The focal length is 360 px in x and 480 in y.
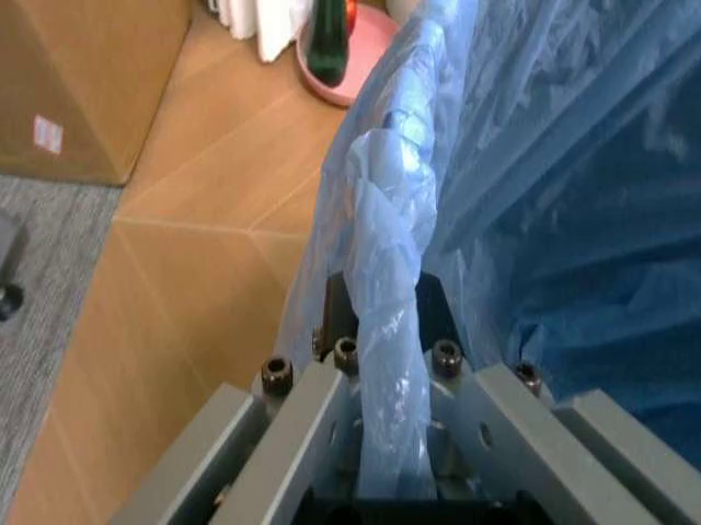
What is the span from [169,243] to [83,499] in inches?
9.83

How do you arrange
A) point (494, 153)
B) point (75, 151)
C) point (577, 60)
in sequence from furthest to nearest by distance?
point (75, 151) → point (494, 153) → point (577, 60)

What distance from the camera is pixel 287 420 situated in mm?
73

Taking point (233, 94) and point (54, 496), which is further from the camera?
point (233, 94)

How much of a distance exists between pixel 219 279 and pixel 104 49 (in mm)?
266

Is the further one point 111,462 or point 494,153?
point 111,462

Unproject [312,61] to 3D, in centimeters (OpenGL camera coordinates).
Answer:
(-5.9, 26.3, -61.4)

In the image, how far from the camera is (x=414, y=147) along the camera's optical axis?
11.0 cm

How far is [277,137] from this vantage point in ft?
1.959

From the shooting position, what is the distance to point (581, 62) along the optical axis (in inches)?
6.76

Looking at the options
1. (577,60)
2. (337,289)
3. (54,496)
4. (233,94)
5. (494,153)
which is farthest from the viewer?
(233,94)

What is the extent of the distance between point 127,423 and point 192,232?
0.206 metres

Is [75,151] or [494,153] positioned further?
[75,151]

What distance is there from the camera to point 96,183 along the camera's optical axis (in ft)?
1.730

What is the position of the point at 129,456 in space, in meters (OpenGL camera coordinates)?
(-0.246, -0.164, -0.400)

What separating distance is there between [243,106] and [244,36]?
0.445ft

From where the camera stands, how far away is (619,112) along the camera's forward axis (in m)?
0.175

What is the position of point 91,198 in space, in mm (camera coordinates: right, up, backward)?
(-381, 73, -525)

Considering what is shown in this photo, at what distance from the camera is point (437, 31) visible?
134 millimetres

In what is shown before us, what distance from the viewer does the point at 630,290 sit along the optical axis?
0.681ft

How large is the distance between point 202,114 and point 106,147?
6.41 inches

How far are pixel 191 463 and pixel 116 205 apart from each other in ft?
1.843

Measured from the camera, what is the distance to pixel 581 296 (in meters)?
0.228
